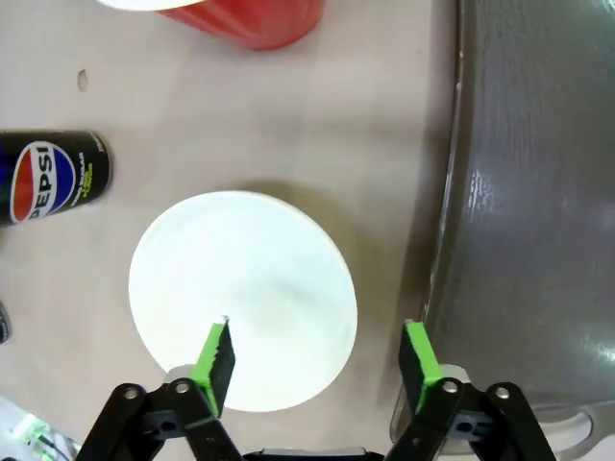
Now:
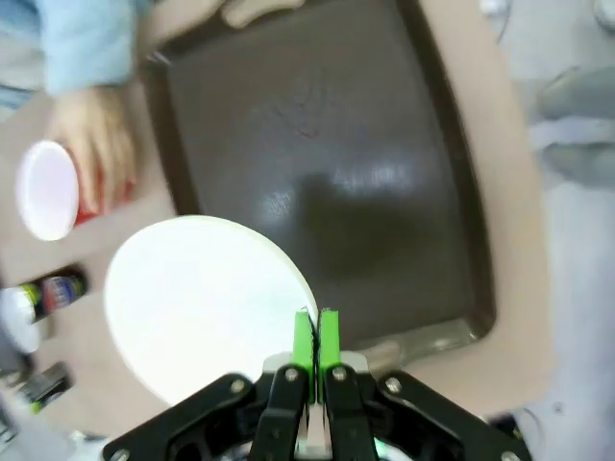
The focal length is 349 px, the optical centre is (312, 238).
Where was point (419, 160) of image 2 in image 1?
out of view
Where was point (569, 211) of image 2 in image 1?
hidden
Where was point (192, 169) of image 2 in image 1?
[480, 61]
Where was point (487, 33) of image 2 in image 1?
out of view
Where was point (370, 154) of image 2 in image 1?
out of view
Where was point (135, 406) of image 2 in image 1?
hidden
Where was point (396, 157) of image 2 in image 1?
out of view
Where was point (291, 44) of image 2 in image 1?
out of view
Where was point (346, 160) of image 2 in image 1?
out of view
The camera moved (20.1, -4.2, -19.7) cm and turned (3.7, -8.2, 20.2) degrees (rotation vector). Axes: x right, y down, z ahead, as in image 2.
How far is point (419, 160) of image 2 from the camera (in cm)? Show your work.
Match in image 1: out of view, so can't triangulate
Estimated depth ~ 30.7 cm
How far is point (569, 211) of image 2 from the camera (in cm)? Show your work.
Match in image 1: hidden, so can't triangulate
Estimated depth ~ 103.1 cm
